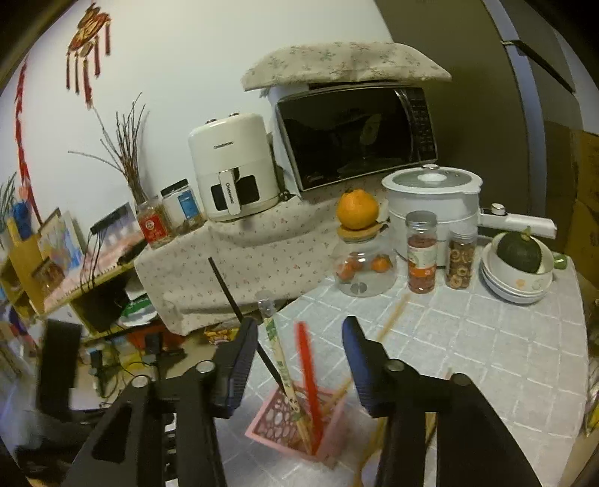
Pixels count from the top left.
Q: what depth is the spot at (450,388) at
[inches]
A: 2.4 in
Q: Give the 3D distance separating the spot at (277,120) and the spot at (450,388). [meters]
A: 0.597 m
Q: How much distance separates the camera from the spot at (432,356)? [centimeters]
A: 28.4 cm
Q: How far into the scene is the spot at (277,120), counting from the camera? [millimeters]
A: 490 mm
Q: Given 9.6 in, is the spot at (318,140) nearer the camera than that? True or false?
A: false
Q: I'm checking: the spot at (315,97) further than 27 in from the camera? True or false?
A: false
